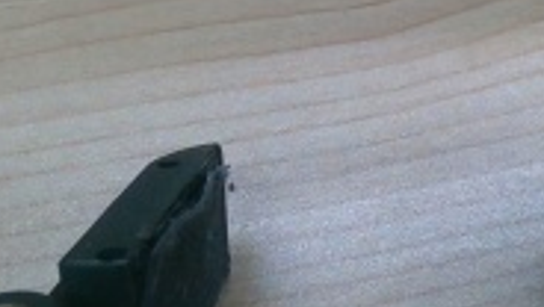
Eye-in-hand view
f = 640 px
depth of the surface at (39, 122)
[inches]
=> It's about 5.1 in away.
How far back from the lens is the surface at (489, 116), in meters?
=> The depth is 0.119 m.
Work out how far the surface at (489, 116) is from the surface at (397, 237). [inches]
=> Roughly 1.2 in.
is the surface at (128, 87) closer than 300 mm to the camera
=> yes
